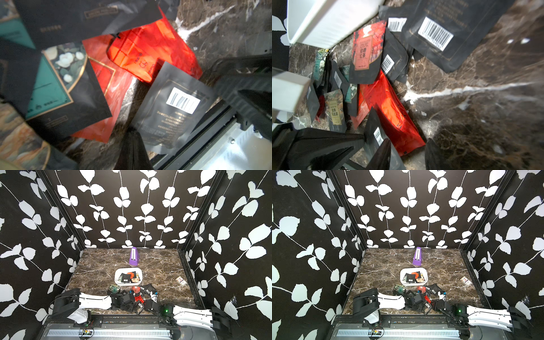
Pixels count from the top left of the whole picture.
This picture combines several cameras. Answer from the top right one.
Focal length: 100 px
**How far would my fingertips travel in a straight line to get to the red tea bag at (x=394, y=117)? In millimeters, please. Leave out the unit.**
29

